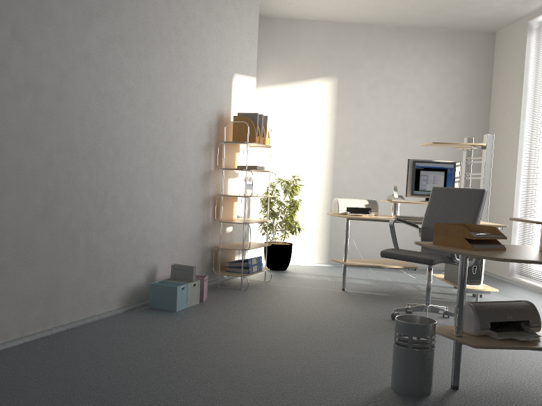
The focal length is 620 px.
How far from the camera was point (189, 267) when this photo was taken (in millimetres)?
4972

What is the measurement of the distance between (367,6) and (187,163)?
294 centimetres

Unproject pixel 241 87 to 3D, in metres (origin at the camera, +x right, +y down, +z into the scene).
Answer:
(-0.30, -1.19, 6.38)

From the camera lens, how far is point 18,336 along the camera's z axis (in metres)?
3.65

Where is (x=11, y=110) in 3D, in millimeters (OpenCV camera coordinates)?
(-1480, -530, 3522)

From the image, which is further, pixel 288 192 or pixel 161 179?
pixel 288 192

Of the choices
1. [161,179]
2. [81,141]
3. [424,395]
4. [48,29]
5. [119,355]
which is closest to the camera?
[424,395]

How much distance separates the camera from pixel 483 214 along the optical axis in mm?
5899

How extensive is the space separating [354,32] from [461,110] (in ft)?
5.41

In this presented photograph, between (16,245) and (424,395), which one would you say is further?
(16,245)

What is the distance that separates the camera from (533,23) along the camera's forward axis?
274 inches

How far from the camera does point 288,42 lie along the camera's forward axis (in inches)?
297

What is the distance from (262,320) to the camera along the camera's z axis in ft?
14.9

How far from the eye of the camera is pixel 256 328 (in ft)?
14.0

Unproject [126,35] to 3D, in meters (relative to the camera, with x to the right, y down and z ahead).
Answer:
(-1.05, -1.22, 4.51)

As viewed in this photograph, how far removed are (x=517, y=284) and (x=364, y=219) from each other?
2.34 meters

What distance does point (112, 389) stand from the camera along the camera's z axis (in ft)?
9.62

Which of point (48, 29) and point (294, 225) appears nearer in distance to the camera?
point (48, 29)

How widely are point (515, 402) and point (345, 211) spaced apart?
10.4 feet

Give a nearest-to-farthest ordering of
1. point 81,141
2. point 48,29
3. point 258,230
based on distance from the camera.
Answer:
point 48,29 → point 81,141 → point 258,230

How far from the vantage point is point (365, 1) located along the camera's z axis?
22.0 ft

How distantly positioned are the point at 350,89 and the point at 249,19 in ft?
5.73

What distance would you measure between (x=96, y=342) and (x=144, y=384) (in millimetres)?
830
